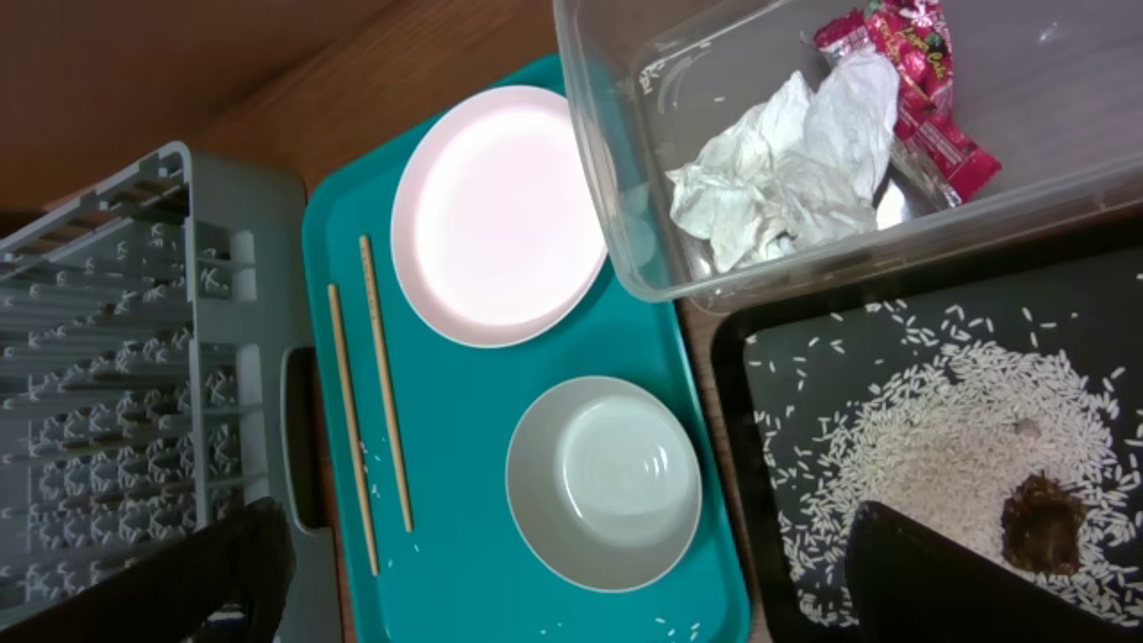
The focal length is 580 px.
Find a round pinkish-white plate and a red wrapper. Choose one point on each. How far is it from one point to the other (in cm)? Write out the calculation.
Round pinkish-white plate: pixel (497, 238), depth ≈ 42.2 cm
Red wrapper: pixel (899, 27), depth ≈ 28.3 cm
Gap across the image ≈ 23.0 cm
Depth gap = 42.2 - 28.3 = 13.9 cm
Straight-line distance = √(gap across the image² + depth gap²) = √(23.0² + 13.9²) = 26.9 cm
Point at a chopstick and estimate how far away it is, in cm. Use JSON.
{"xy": [334, 300], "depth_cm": 49.2}
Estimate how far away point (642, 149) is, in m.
0.366
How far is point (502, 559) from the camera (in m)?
0.400
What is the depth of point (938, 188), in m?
0.265
